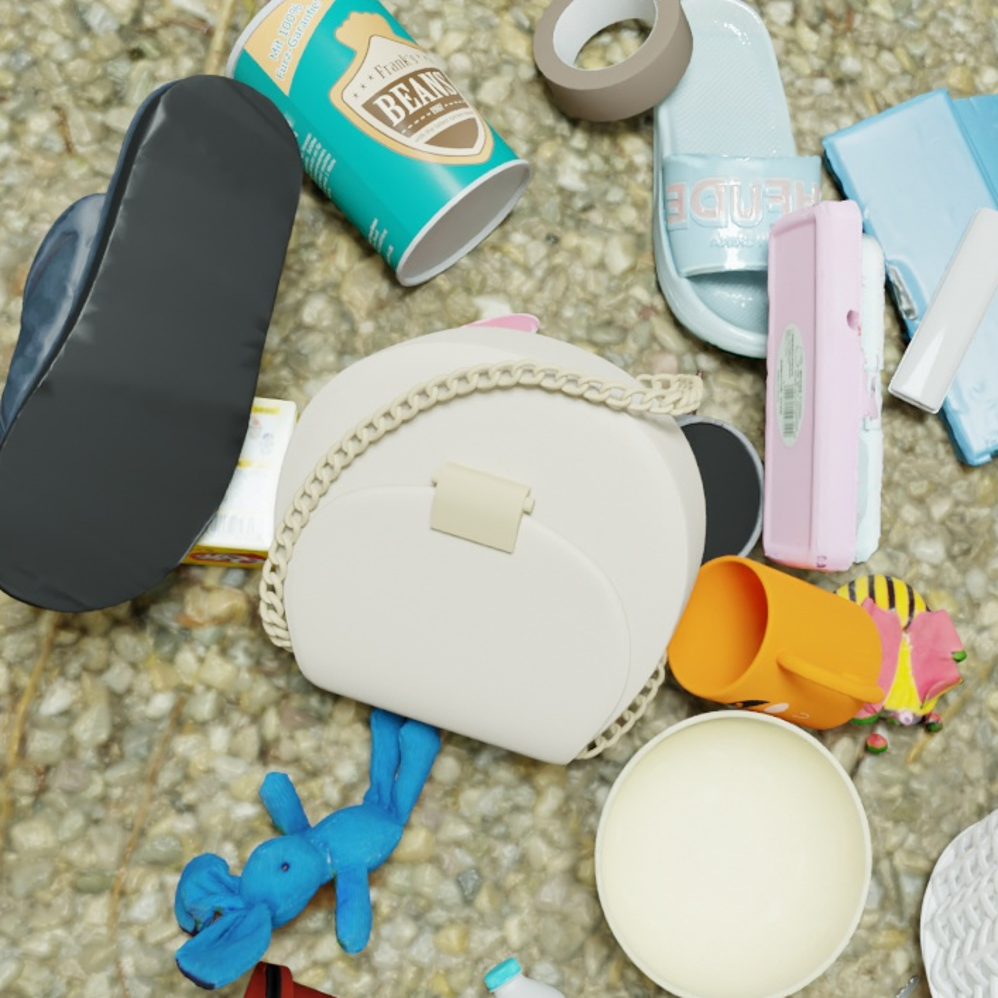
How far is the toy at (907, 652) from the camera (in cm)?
77.3
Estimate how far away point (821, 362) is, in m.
0.692
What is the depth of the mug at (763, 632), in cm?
70.5
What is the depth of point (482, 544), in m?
0.617
